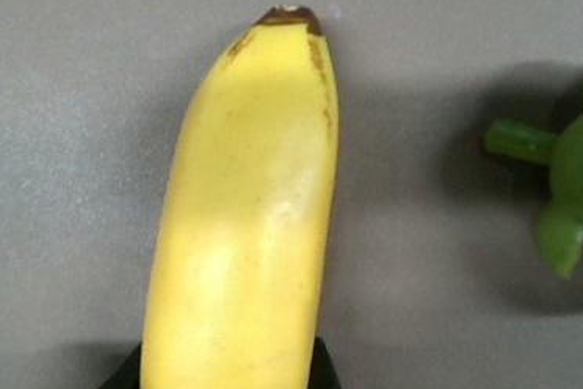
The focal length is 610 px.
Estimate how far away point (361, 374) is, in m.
0.157
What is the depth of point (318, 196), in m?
0.126
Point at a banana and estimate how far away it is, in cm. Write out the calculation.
Pixel: (240, 248)
Edge pixels: (154, 260), (319, 279)
Apparent size = sqrt((319 - 154)**2 + (279 - 260)**2) = 166 px
Actual size ~ 3.5 cm
Depth = focal length * actual size / apparent size = 610 * 3.5 / 166 = 12.9 cm
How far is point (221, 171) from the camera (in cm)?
12.4
